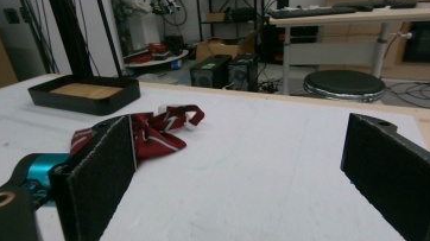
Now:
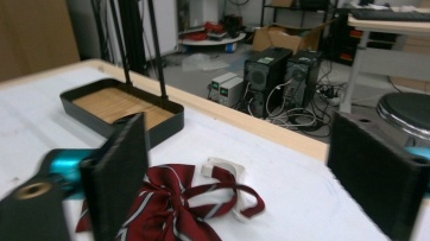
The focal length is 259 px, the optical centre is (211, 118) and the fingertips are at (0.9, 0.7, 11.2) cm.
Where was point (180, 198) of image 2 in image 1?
[145, 123]
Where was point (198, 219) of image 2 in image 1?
[160, 131]
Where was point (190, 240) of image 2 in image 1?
[156, 138]
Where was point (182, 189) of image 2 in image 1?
[145, 119]
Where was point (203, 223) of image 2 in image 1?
[164, 133]
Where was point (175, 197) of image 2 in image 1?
[141, 124]
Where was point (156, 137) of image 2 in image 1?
[119, 101]
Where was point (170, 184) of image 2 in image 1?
[136, 119]
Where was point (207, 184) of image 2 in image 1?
[163, 113]
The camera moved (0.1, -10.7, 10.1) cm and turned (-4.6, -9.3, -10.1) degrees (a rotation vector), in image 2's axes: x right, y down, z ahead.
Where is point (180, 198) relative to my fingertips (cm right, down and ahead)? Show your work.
In image 1: (145, 123)
Lens distortion: small
Corrected for the turn = (145, 123) rotated by (4.6, 9.3, 10.1) degrees = (190, 95)
Parallax in y = 95 - 198 = -103 px
Pixels from centre = 95 - 118 = -23 px
Depth = (focal length * move down - pixels from centre * move ahead) / parallax = (259 * (-10.7) - (-23) * 10.1) / (-103) = (-2771.3 - (-232.3)) / (-103) = -2539 / (-103) = 24.7 cm
Right of the camera = (x - centre x) * depth / focal length = (180 - 211) * 24.7 / 259 = -3.0 cm
Down from the camera = (y - centre y) * depth / focal length = (198 - 118) * 24.7 / 259 = 7.6 cm
Offset = (right, down, depth) - fingertips = (-3.0, 7.6, 24.7) - (0.9, 0.7, 11.2) = (-3.9, 6.9, 13.5) cm
Between the fingers? no
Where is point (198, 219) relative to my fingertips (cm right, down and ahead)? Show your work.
In image 1: (160, 131)
Lens distortion: small
Corrected for the turn = (160, 131) rotated by (4.6, 9.3, 10.1) degrees = (203, 105)
Parallax in y = 105 - 219 = -114 px
Pixels from centre = 105 - 118 = -13 px
Depth = (focal length * move down - pixels from centre * move ahead) / parallax = (259 * (-10.7) - (-13) * 10.1) / (-114) = (-2771.3 - (-131.3)) / (-114) = -2640 / (-114) = 23.2 cm
Right of the camera = (x - centre x) * depth / focal length = (198 - 211) * 23.2 / 259 = -1.2 cm
Down from the camera = (y - centre y) * depth / focal length = (219 - 118) * 23.2 / 259 = 9.0 cm
Offset = (right, down, depth) - fingertips = (-1.2, 9.0, 23.2) - (0.9, 0.7, 11.2) = (-2.1, 8.3, 12.0) cm
Between the fingers? no
